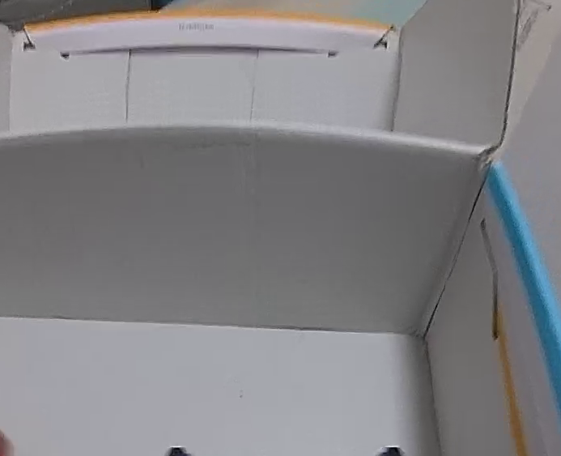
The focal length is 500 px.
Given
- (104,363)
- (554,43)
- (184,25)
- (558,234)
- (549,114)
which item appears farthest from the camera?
(554,43)

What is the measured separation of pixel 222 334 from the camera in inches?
10.21

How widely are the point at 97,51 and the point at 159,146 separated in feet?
0.880

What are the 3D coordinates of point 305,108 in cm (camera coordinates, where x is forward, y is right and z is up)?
(40.9, 2.0, 10.1)

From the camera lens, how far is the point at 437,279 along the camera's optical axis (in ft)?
0.766

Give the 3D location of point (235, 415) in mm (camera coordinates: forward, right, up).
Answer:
(223, -22, -88)

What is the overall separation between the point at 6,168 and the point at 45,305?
0.306ft

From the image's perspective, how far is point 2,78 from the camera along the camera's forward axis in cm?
39.0

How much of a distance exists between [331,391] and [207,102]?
270 millimetres

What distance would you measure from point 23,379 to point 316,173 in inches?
7.29

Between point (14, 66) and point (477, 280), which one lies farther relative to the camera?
point (14, 66)

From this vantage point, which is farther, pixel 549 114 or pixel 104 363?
pixel 549 114

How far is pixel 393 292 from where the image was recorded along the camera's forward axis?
242mm

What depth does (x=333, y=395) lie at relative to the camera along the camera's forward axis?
0.233 m

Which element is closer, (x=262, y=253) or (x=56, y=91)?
(x=262, y=253)

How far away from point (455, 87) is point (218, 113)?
0.217m

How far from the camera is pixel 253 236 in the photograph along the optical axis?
0.730ft

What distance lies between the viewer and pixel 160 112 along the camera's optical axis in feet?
1.346

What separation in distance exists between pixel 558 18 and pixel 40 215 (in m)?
0.916

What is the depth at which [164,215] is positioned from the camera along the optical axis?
0.217 m

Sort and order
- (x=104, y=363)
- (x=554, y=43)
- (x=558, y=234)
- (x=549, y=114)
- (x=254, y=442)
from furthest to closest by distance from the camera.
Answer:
(x=554, y=43)
(x=549, y=114)
(x=558, y=234)
(x=104, y=363)
(x=254, y=442)

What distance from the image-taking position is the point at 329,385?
237mm

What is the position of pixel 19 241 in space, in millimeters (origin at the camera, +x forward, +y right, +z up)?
(226, -130, -1)
